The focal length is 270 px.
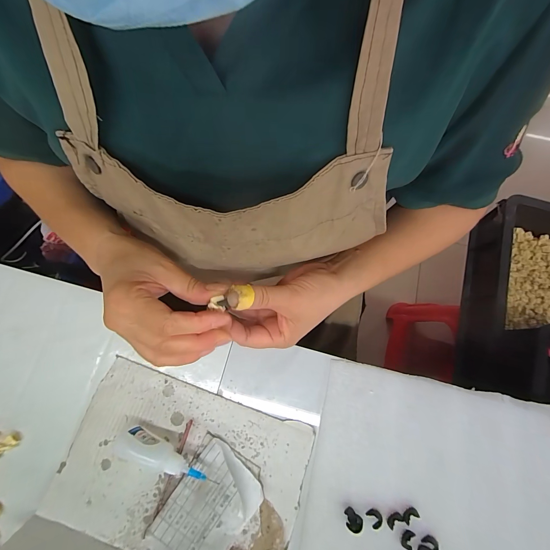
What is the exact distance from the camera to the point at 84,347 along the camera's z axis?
30.2cm

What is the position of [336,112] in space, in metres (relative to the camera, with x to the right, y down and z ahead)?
(0.037, -0.097, 0.164)

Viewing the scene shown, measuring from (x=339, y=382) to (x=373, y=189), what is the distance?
0.205 meters

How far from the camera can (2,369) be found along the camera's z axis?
298 millimetres

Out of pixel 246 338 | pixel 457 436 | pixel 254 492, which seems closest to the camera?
pixel 246 338

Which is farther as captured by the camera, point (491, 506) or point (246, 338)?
point (491, 506)

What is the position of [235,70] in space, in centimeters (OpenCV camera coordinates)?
(-2.2, -11.6, 15.5)

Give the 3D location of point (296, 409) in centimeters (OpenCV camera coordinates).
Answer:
(2.3, 14.4, 29.3)

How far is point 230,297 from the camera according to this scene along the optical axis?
0.712 feet

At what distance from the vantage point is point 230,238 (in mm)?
194

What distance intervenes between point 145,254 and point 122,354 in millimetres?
142

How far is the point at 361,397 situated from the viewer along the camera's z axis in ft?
0.973

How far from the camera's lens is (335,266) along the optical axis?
270 millimetres

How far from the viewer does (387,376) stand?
300 millimetres

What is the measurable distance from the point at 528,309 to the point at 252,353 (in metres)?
0.669

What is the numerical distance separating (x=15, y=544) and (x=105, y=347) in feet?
0.557

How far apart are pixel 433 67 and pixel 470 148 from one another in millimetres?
83

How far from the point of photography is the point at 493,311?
52.6 centimetres

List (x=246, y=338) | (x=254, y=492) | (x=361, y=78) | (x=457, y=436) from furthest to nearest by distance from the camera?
1. (x=457, y=436)
2. (x=254, y=492)
3. (x=246, y=338)
4. (x=361, y=78)

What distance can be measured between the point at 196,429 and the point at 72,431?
12.6 centimetres

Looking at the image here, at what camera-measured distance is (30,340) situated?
0.995ft

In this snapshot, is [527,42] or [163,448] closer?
[527,42]

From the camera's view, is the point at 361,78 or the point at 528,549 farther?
the point at 528,549
